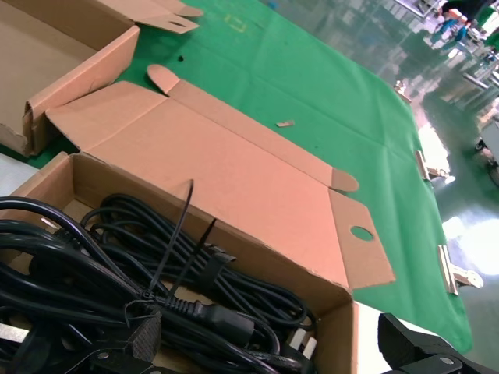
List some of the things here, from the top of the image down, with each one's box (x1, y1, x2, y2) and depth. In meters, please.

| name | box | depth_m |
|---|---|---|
| open cardboard box | [0, 0, 202, 156] | 0.327 |
| open cardboard box | [15, 66, 394, 374] | 0.286 |
| metal clamp | [393, 80, 412, 104] | 0.757 |
| brown cardboard scrap | [276, 120, 295, 128] | 0.453 |
| metal clamp | [415, 150, 431, 181] | 0.569 |
| metal clamp | [438, 245, 484, 295] | 0.433 |

